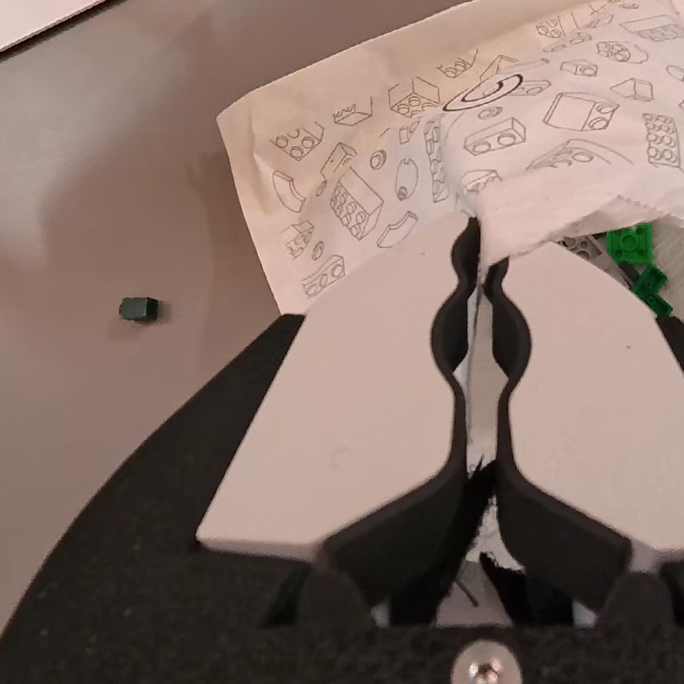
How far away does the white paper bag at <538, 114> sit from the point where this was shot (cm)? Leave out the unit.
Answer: 15.2
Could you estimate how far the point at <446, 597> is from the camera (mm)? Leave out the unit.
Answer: 227
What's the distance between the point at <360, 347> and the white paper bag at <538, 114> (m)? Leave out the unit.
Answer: 0.101
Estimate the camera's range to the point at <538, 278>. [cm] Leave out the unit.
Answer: 9.9
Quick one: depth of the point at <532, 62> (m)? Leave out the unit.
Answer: 0.176
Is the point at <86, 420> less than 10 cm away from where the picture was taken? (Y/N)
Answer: N
